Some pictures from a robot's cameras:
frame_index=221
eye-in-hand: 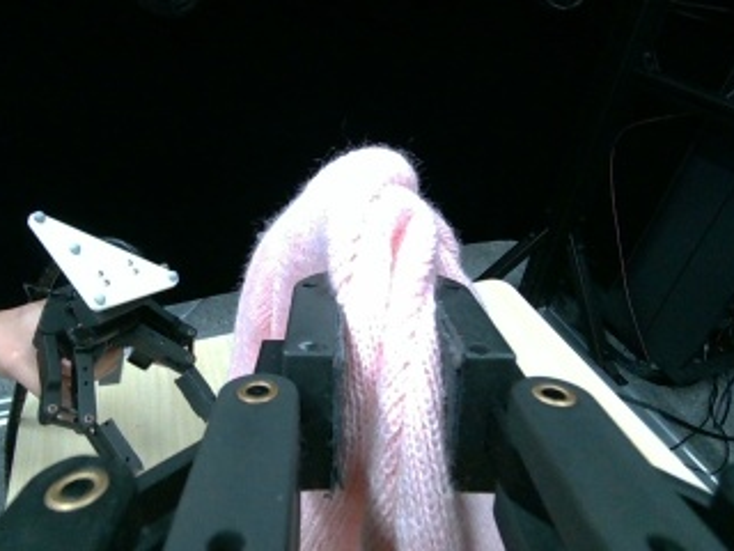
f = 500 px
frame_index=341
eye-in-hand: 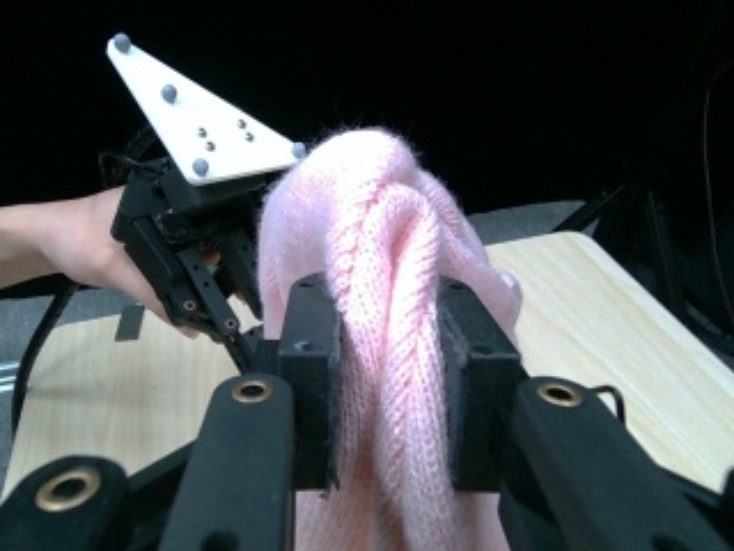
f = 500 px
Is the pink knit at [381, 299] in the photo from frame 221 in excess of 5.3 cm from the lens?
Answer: yes
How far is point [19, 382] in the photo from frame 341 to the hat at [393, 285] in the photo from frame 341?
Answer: 45.6 cm
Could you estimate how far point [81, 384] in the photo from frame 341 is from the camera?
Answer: 42.0 cm
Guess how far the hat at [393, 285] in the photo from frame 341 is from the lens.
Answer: 9.3 cm
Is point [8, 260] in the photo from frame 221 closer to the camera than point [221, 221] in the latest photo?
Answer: no
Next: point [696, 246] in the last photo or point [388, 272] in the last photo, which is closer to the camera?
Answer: point [388, 272] in the last photo
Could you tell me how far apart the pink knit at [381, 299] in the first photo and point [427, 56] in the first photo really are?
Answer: 115.9 cm
